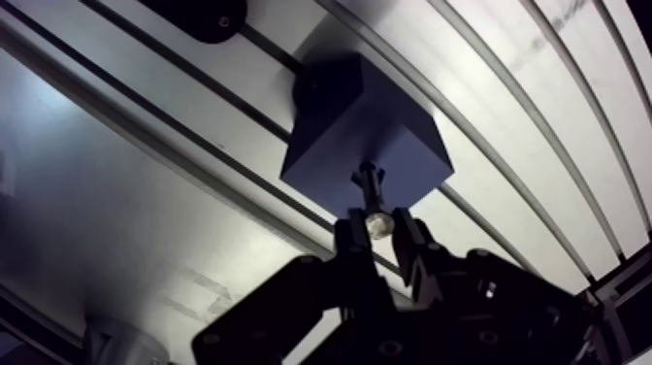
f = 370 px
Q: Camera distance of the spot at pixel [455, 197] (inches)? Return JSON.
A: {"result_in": 12.3}
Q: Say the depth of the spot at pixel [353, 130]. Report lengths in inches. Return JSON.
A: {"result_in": 7.8}
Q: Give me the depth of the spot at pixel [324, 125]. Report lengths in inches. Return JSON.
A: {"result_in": 8.1}
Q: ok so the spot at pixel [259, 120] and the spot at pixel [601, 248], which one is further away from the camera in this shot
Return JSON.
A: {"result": "spot at pixel [601, 248]"}
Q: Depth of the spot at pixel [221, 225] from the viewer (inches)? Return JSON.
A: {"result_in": 13.1}
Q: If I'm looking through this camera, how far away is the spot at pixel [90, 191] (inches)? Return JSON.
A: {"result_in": 12.8}
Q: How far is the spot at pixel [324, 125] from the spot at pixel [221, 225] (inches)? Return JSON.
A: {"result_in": 6.7}
